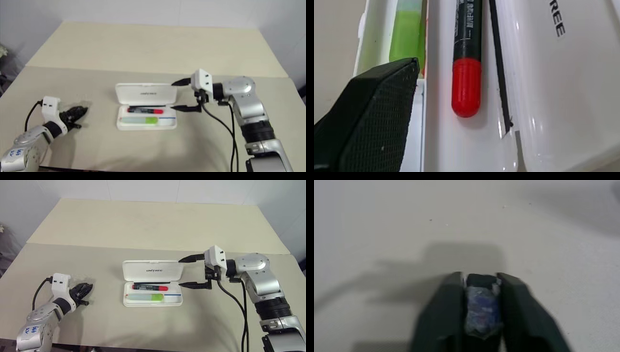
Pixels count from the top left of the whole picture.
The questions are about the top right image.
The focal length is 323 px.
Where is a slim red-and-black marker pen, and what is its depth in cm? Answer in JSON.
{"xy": [467, 44], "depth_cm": 19.9}
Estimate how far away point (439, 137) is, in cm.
18.0
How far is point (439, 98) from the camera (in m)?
0.195
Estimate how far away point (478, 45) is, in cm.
20.2
